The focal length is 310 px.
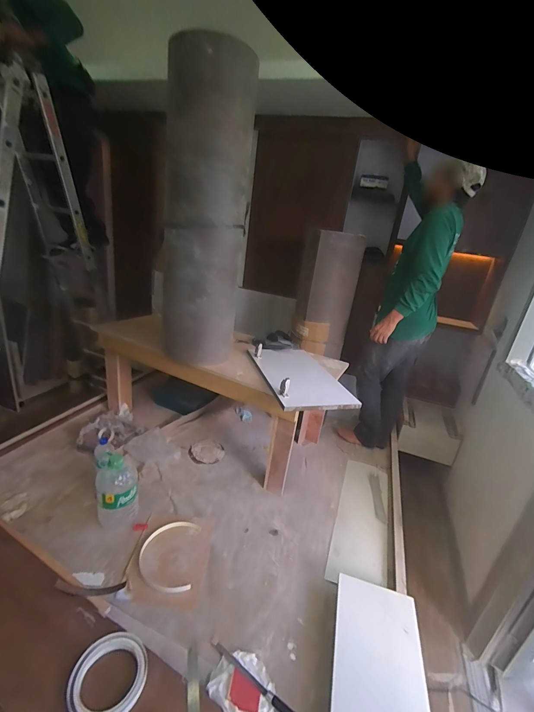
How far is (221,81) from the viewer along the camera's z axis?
1094 millimetres

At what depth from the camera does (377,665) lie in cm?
87.8

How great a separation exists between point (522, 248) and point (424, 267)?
80.3 centimetres

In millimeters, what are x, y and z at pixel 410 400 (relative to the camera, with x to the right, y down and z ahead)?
(983, 306, 2152)

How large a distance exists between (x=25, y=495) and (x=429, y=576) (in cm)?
195.1

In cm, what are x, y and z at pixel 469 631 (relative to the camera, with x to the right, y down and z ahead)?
(85.2, 116.2, 132.4)

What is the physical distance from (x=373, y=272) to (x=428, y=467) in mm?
1335

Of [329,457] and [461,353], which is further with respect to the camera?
[461,353]

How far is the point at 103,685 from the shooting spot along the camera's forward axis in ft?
2.556

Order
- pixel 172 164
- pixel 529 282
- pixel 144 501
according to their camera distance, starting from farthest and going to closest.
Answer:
1. pixel 529 282
2. pixel 144 501
3. pixel 172 164

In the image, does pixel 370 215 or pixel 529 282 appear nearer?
pixel 529 282

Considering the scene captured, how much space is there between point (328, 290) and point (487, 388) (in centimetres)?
106.1

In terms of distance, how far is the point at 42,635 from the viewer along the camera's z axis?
0.871m

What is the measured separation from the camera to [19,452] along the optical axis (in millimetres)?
1588

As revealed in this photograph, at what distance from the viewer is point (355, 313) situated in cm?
214.9

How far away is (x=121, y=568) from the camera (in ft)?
3.654

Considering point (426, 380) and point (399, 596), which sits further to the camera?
point (426, 380)

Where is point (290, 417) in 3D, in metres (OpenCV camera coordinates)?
(0.098, 0.259, 1.331)

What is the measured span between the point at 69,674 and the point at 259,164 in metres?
2.487

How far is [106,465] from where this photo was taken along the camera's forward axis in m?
1.205

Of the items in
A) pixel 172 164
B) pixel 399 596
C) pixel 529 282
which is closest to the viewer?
pixel 399 596

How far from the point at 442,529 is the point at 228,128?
224.9 cm

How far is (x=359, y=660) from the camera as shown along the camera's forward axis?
881mm
